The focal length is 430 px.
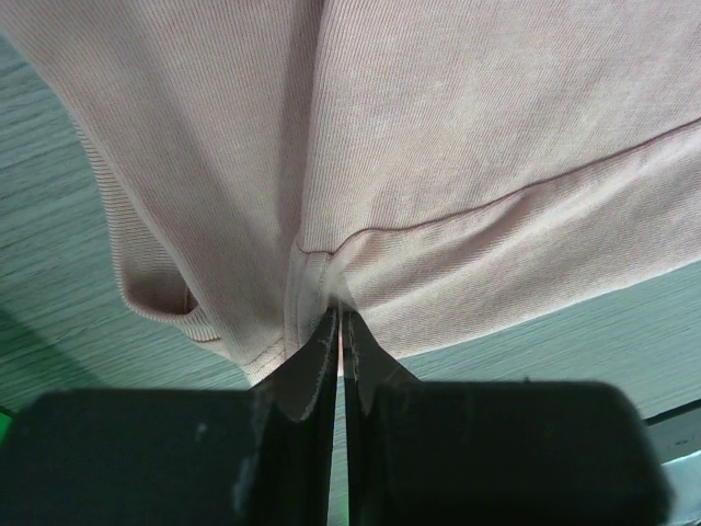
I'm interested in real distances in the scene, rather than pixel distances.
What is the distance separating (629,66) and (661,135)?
2.8cm

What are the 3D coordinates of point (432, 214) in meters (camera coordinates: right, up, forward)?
(0.023, 0.015, 0.123)

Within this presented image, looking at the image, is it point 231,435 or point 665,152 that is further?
point 665,152

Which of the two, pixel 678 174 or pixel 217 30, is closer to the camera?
pixel 217 30

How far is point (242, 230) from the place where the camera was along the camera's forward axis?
116 millimetres

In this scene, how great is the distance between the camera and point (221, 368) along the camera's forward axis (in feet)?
0.523

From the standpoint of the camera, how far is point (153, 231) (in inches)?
4.19

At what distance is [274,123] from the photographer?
0.321 ft

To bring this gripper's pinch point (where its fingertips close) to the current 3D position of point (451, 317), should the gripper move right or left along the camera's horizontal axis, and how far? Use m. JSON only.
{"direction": "right", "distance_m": 0.038}

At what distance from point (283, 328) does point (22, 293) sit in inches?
2.89

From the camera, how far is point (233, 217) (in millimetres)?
112

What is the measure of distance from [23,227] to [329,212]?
0.075m

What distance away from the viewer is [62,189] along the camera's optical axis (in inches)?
3.97

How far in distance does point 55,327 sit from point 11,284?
0.062ft

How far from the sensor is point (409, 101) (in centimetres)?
9.9

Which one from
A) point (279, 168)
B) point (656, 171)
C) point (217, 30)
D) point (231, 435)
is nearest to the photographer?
point (231, 435)

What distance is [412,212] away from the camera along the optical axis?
121 millimetres

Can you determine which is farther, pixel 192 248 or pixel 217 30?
pixel 192 248

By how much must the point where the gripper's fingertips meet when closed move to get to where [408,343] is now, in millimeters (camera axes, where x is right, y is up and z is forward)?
(24, -10, 5)

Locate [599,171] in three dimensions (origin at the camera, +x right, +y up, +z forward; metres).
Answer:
(0.072, 0.027, 0.124)

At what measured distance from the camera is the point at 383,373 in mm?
90

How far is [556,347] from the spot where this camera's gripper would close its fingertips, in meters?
0.123

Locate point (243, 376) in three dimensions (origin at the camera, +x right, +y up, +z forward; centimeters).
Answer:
(-4.2, -4.3, 16.6)

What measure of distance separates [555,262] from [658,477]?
12.0 cm

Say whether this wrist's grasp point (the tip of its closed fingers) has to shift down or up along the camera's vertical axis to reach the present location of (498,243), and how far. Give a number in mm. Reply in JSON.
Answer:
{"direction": "up", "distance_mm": 25}

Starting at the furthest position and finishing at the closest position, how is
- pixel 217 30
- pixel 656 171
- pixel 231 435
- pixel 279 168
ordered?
1. pixel 656 171
2. pixel 279 168
3. pixel 217 30
4. pixel 231 435

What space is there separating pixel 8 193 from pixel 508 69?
12.0 centimetres
